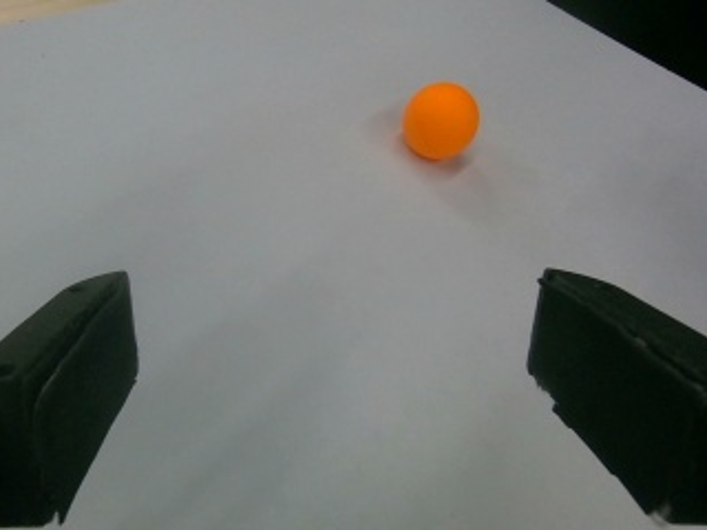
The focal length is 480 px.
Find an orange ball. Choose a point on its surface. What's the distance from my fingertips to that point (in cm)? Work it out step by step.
Where the fingertips would meet: pixel (326, 297), depth ≈ 11.4 cm
Orange ball: pixel (442, 111), depth ≈ 24.4 cm
Forward = object depth − fingertip depth = 24.4 − 11.4 = 13.0 cm
Right of the fingertips ≈ 7.1 cm
Down from the fingertips ≈ -8.6 cm
Total distance = √(forward² + right² + down²) = √(13.0² + 7.1² + (-8.6)²) = 17.1 cm
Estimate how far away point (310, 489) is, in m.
0.161
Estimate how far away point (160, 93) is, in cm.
26.3
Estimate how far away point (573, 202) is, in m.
0.271
